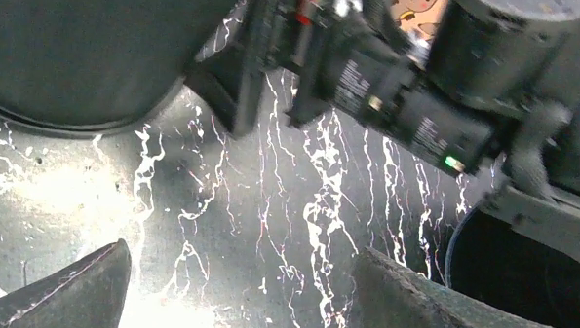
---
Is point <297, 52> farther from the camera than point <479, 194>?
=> nope
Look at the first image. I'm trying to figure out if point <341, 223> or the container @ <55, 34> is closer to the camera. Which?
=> Pretty sure it's the container @ <55, 34>.
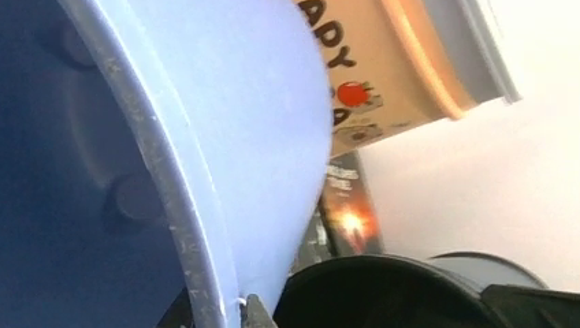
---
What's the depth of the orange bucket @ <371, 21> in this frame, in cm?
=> Maybe 37.9 cm.
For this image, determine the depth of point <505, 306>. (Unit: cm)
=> The depth is 38.2 cm.
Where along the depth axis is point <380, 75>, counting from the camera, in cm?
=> It's about 40.0 cm away.
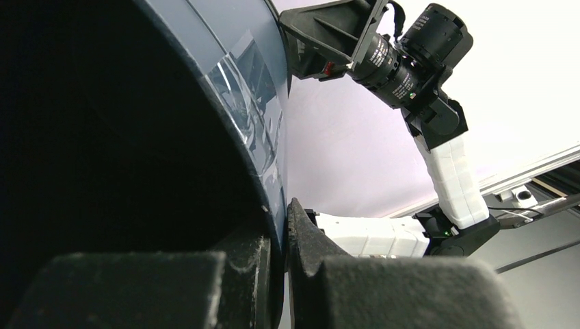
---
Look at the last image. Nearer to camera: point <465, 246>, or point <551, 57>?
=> That would be point <465, 246>.
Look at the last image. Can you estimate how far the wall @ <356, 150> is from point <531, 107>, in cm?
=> ~44.6 cm
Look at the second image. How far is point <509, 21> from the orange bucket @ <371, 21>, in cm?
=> About 57.2 cm.
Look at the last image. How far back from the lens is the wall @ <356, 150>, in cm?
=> Estimated at 75.7 cm.
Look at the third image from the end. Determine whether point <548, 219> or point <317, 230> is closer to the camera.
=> I'd say point <548, 219>.
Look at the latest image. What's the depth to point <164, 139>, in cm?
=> Somewhere near 21.6 cm.
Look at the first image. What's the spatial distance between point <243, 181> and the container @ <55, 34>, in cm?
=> Approximately 22.2 cm.
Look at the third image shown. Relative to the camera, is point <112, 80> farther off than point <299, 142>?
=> nope
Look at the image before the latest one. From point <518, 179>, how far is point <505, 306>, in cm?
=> They're about 48.3 cm apart.
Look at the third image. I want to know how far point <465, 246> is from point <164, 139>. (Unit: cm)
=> Roughly 49.7 cm.
